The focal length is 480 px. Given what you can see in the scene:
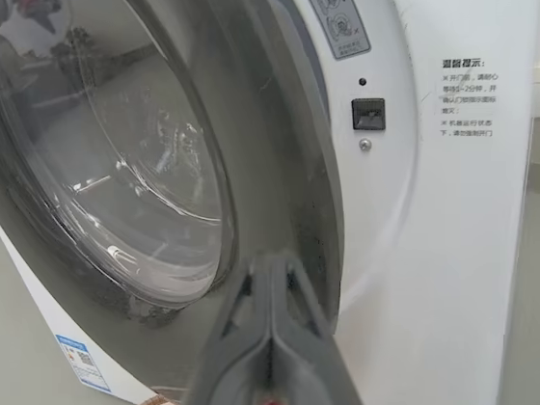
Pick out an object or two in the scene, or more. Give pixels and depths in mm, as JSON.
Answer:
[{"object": "small black latch socket", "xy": [367, 115], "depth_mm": 341}]

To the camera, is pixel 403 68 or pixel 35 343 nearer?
pixel 403 68

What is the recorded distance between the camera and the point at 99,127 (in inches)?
19.06

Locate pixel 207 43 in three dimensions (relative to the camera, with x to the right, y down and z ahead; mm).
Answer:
(-26, -64, 195)

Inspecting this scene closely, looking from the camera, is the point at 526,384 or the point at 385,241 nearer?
the point at 385,241

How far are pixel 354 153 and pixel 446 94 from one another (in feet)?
0.281

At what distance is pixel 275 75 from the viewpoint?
0.187m

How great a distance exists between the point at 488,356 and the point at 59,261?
438 mm

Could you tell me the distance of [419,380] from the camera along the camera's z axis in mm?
417

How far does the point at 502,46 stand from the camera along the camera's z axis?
0.269 m

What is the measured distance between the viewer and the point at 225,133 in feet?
0.724

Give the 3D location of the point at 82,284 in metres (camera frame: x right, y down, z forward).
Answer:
(-0.209, 0.092, 0.512)

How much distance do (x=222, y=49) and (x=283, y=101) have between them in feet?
0.107

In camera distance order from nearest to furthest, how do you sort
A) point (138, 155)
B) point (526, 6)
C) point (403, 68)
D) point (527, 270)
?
1. point (526, 6)
2. point (403, 68)
3. point (138, 155)
4. point (527, 270)

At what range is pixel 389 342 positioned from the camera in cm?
41.1

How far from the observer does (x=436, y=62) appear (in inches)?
11.29

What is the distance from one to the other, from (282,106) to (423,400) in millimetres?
351

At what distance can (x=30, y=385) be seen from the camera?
0.825 meters
